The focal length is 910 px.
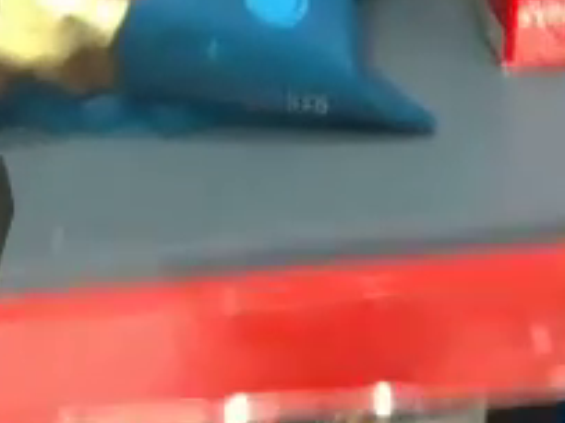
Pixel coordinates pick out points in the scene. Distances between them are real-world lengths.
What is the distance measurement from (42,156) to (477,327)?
0.445ft

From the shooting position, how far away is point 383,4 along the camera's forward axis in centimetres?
32.8

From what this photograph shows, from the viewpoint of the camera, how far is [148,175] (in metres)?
0.267

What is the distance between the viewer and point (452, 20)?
317 mm

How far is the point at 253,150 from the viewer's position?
27.2 centimetres

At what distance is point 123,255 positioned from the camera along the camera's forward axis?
24.5 cm

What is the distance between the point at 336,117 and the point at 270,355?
7.1cm

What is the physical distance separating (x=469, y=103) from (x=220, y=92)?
7.9 cm

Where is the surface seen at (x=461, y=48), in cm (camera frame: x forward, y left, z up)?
(30.4, -5.8, 5.3)

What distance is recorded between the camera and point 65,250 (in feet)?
0.811

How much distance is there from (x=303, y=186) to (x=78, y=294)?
2.66 inches

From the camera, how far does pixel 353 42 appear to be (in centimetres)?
25.0

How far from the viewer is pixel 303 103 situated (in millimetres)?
256

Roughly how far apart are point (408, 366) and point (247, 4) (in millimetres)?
103

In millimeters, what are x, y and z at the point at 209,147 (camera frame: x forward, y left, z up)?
(274, 21, 19)

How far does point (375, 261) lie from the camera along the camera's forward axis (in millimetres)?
243

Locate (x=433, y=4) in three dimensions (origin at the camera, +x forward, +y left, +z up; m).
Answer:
(0.326, -0.053, 0.072)
